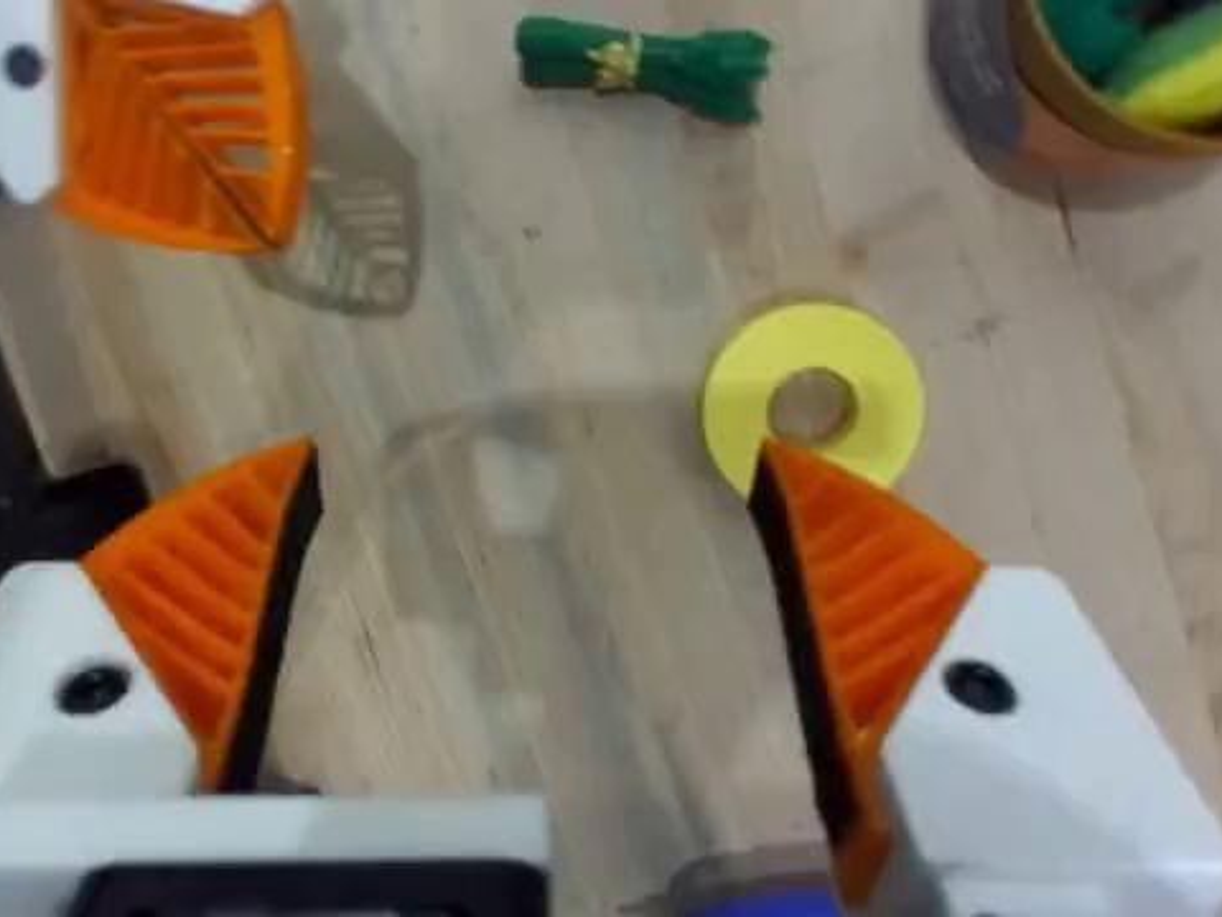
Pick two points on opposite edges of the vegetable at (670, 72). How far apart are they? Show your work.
Actual span ≈ 9.4 cm
Edges: (520, 61), (762, 79)
Span in the image = √((762 - 520)² + (79 - 61)²) = 243 px
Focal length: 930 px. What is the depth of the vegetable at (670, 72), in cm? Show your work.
Distance from the camera = focal length × actual span / span in the image = 930 × 9.4 / 243 = 36.0 cm
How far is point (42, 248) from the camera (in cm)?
41.1
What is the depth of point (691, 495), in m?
0.40
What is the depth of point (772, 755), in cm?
41.2
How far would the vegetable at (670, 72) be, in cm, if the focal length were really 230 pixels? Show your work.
Distance from the camera = focal length × actual span / span in the image = 230 × 9.4 / 243 = 8.9 cm
